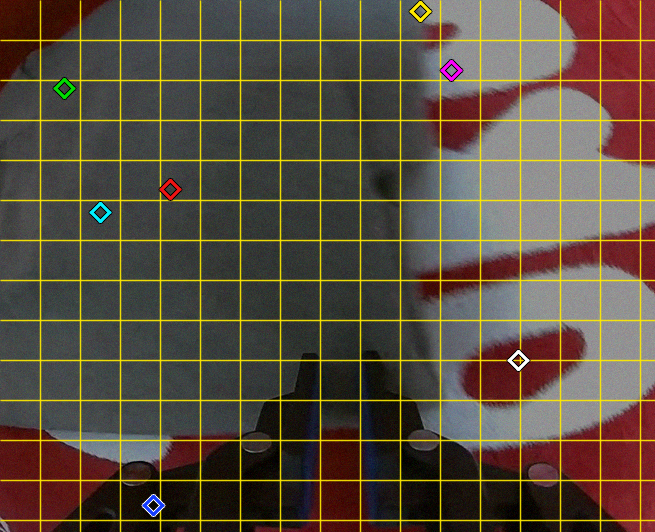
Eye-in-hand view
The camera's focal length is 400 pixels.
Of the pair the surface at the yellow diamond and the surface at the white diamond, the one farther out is the surface at the yellow diamond.
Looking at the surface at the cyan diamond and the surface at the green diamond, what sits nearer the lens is the surface at the cyan diamond.
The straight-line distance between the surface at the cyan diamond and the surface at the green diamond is 4.6 inches.
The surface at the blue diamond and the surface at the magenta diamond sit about 7.3 inches from each other.
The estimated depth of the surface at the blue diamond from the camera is 2.5 inches.
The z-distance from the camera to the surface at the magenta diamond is 6.0 inches.
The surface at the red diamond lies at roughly 6.7 inches from the camera.
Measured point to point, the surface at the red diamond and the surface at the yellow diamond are 5.7 inches apart.
